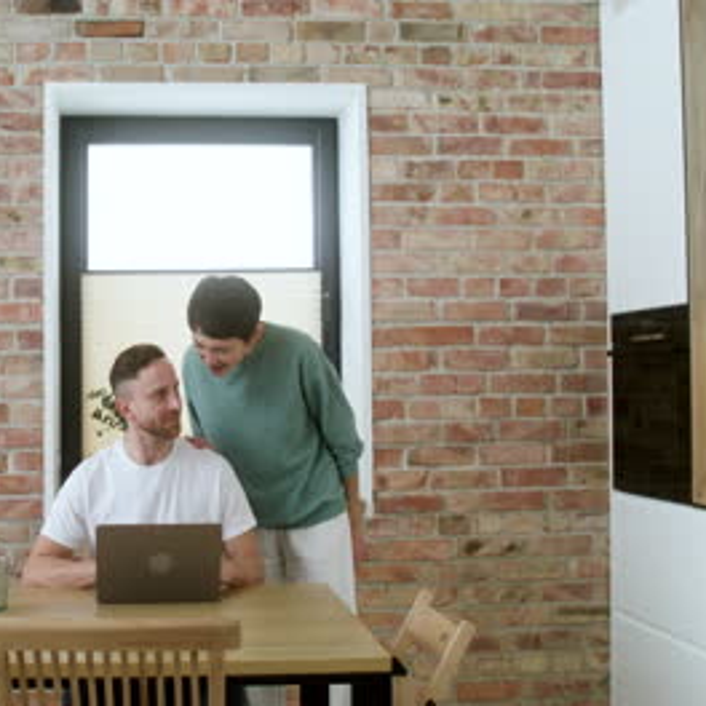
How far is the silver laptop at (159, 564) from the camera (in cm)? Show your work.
Edges: (96, 564), (221, 564)
Actual span ≈ 26.6 cm
Apparent span = 221 - 96 = 125 px
Focal length ≈ 1150 px
Depth = focal length * actual span / apparent span = 1150 * 26.6 / 125 = 244.7 cm
